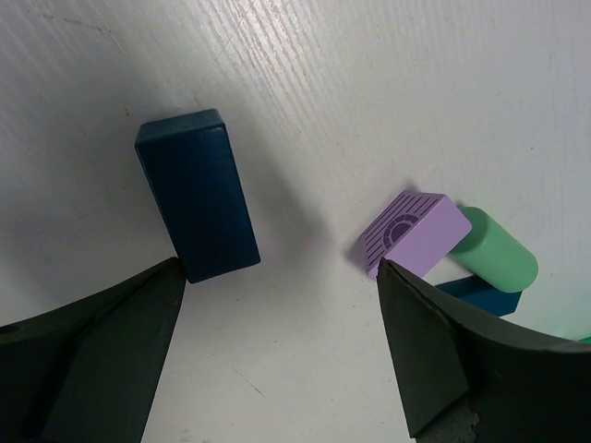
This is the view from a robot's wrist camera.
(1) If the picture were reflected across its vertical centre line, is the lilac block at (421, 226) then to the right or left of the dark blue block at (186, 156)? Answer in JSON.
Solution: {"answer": "left"}
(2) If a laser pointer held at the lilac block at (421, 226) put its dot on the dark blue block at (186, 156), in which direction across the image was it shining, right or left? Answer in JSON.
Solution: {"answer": "left"}
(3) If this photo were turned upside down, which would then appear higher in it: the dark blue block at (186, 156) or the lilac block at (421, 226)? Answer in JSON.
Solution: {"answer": "the lilac block"}
